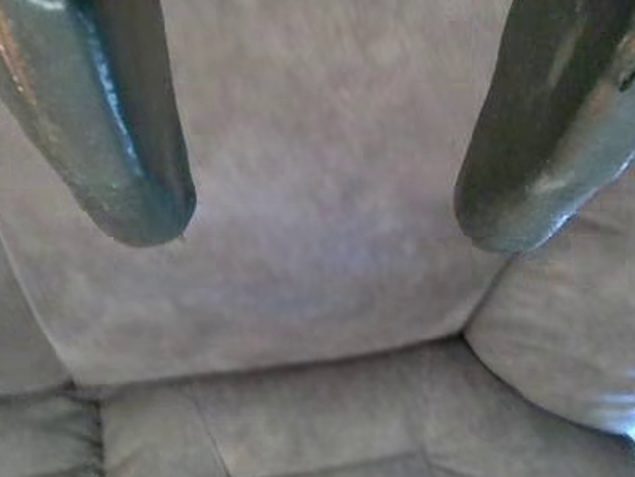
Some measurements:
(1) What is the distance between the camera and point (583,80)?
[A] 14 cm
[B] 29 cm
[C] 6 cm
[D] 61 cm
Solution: C
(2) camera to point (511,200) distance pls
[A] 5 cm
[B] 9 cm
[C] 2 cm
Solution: B
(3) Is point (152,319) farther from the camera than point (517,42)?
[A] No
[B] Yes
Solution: B
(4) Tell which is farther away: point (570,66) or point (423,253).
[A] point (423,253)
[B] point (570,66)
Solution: A
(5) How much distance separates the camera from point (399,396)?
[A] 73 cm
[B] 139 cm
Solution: A
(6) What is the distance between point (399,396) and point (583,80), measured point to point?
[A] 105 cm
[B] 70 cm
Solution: B
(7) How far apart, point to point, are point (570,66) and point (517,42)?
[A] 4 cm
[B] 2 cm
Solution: B
